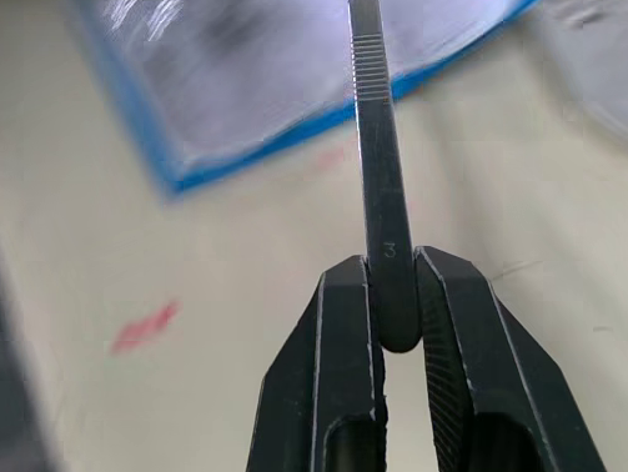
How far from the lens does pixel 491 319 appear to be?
69 mm

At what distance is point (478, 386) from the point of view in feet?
0.198

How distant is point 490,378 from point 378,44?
85 mm

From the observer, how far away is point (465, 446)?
0.060 m

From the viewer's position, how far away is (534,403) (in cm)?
5.8

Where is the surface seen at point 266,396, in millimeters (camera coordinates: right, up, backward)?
(-6, -21, -64)

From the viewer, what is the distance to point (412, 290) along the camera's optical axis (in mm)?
86

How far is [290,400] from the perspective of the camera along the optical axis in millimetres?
63

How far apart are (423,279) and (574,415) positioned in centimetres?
3.4

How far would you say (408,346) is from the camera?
3.24 inches

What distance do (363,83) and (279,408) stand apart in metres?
0.077

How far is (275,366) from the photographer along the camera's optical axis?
0.068 m

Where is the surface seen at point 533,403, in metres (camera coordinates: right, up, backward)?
(0.027, -0.020, -0.058)

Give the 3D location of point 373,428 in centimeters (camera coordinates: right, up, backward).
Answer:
(0.7, -2.3, -5.8)

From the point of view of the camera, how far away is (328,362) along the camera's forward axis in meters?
0.065
